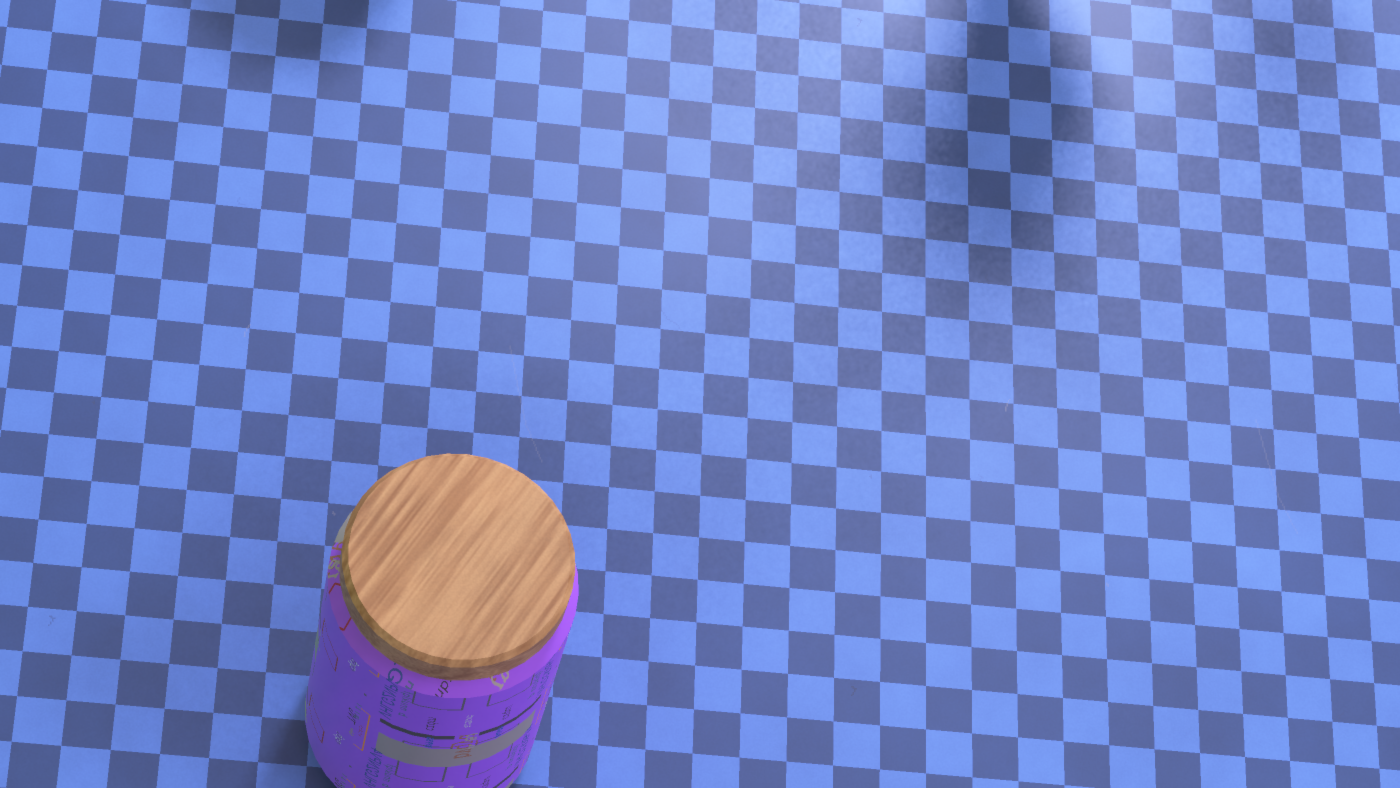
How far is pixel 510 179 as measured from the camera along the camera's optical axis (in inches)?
57.10

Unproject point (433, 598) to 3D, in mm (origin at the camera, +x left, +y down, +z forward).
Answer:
(87, 67, 1207)

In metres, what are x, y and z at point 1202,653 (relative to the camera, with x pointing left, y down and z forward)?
(-0.191, 0.099, 1.405)

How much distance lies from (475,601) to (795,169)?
12.91 inches

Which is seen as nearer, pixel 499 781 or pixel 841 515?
pixel 499 781

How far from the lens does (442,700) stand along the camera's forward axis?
1.215m

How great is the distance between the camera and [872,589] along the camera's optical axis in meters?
1.395

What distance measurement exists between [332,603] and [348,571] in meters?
0.020

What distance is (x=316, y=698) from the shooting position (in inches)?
50.75

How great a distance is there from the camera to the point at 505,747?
4.183 feet

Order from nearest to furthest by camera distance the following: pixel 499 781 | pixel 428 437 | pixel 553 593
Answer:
1. pixel 553 593
2. pixel 499 781
3. pixel 428 437

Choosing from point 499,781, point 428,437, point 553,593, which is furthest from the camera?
point 428,437

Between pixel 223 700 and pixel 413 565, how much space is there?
0.508ft

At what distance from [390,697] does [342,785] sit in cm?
9.9

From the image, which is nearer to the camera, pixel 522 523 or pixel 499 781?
pixel 522 523

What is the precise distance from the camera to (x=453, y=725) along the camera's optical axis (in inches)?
48.63

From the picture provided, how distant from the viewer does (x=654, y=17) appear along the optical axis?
1.496 metres

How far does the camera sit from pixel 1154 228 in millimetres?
1488

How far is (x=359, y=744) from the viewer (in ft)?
4.174

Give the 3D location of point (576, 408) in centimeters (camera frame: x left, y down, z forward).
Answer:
(4.7, 0.6, 140.9)

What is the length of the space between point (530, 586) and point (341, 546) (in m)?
0.066

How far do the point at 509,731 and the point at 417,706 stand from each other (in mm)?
49

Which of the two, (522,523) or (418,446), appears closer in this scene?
(522,523)
